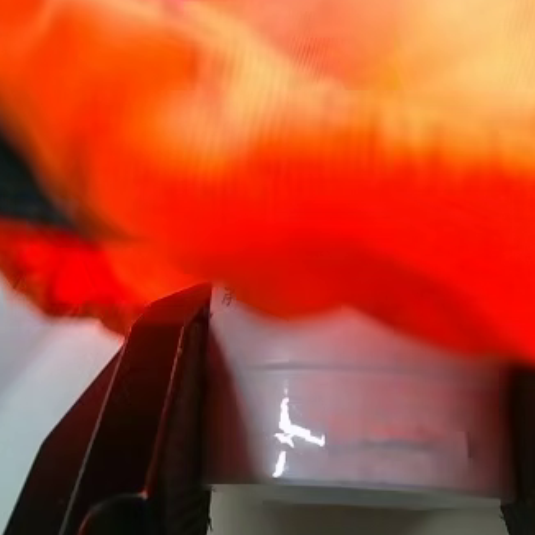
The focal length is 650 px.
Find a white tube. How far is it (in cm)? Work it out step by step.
Position in the image: (356, 430)
Opposite edges: (211, 387), (508, 442)
Size in the image = sqrt((508 - 211)**2 + (442 - 387)**2) = 302 px
True size ~ 3.5 cm
Distance = focal length * true size / size in the image = 650 * 3.5 / 302 = 7.5 cm
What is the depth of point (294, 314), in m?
0.076
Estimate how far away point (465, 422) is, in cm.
7.2
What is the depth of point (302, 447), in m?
0.070
